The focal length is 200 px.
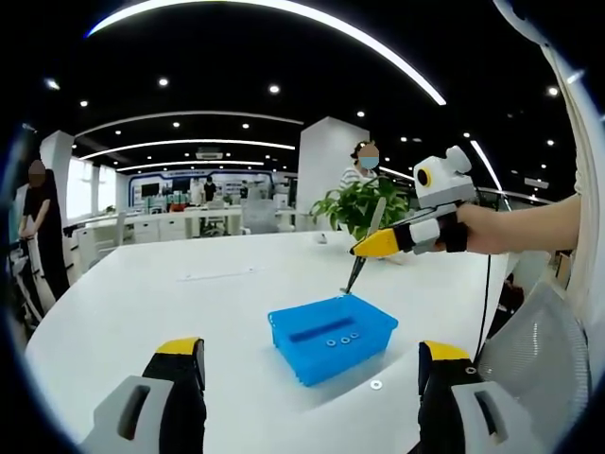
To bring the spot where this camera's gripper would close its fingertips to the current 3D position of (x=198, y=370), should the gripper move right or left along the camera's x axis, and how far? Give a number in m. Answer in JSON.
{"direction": "left", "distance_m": 0.059}

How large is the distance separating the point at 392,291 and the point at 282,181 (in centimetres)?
502.4

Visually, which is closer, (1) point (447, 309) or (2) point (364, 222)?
(1) point (447, 309)

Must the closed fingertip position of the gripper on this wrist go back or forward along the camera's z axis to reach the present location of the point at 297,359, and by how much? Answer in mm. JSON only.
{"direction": "forward", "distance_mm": 85}

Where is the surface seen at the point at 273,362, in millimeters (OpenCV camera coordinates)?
(-58, 165, 245)

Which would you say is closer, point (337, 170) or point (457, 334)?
point (457, 334)

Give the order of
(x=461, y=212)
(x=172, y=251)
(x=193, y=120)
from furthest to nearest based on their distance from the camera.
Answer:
(x=193, y=120), (x=172, y=251), (x=461, y=212)

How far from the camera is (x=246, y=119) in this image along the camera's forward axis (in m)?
3.303

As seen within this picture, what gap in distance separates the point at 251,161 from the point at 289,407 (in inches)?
213.36

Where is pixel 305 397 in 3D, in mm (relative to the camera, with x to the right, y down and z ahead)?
(-11, 182, 190)

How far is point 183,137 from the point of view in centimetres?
345.0

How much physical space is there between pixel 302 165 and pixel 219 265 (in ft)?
10.917

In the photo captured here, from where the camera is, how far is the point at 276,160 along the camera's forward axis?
15.967 feet

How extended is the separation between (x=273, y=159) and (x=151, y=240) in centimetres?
380.8

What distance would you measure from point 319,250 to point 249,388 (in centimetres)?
71.1

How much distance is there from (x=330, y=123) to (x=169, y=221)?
278.7cm

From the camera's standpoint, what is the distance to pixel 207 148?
4.262m

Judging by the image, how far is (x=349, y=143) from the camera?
3025 mm

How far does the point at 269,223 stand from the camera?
7.548 feet

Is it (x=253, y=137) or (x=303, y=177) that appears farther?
(x=253, y=137)

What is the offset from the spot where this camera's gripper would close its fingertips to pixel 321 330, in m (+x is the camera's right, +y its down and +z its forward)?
(0.009, 0.086, 0.207)

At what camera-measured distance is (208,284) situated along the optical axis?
0.465m

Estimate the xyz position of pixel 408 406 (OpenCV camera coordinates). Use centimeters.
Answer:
(11.5, 19.5, 16.5)

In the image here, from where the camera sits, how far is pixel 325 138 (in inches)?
114.06

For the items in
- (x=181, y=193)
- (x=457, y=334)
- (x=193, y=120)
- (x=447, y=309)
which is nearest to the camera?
(x=457, y=334)

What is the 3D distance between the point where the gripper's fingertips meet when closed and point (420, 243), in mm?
151

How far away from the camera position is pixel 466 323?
323 mm
